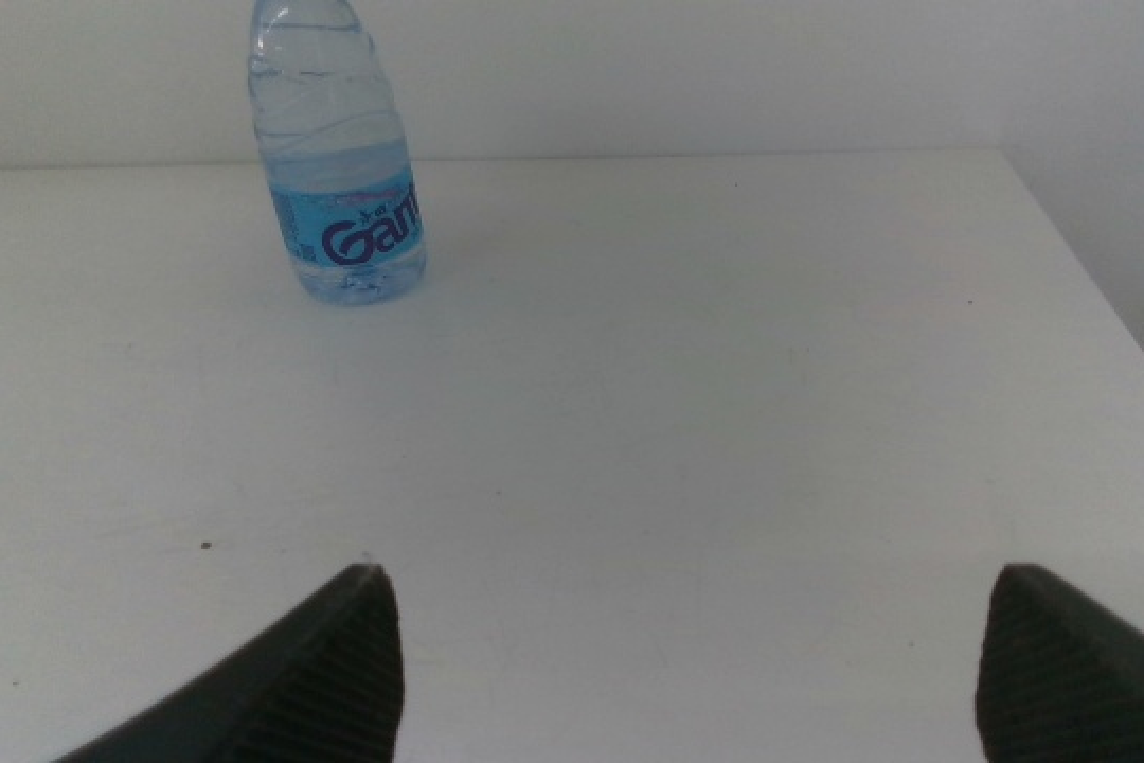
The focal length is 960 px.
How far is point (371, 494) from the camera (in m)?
0.35
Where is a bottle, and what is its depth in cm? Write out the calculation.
Pixel: (327, 117)
Edges: (262, 164), (404, 129)
Span in pixels = sqrt((404 - 262)**2 + (164 - 129)**2) = 146 px
Physical span ~ 6.6 cm
Depth = focal length * physical span / span in pixels = 960 * 6.6 / 146 = 43.4 cm
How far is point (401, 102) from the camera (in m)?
0.60
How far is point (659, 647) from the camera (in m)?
0.30
